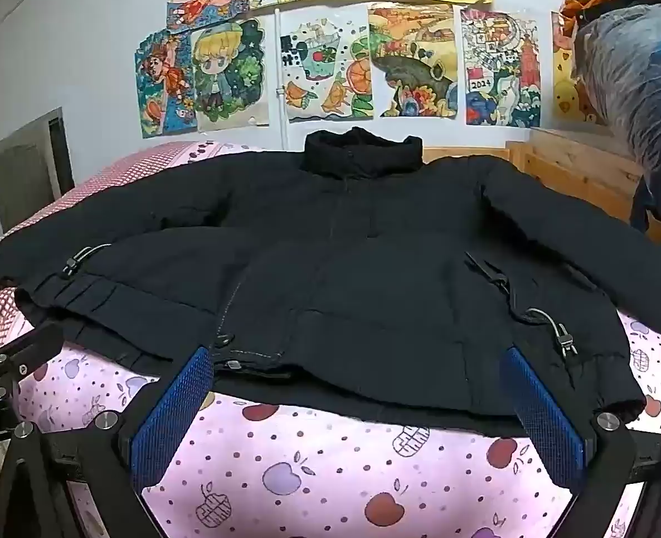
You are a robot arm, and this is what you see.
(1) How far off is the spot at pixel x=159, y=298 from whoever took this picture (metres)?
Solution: 0.263 m
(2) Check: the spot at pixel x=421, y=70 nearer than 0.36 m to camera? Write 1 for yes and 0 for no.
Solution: 0
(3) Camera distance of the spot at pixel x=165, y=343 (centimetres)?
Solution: 23.1 cm
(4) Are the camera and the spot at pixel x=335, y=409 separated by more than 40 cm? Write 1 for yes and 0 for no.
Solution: 0
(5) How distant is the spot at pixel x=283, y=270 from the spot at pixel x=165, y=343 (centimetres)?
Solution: 11.2 cm
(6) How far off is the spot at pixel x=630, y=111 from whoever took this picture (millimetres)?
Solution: 312 mm
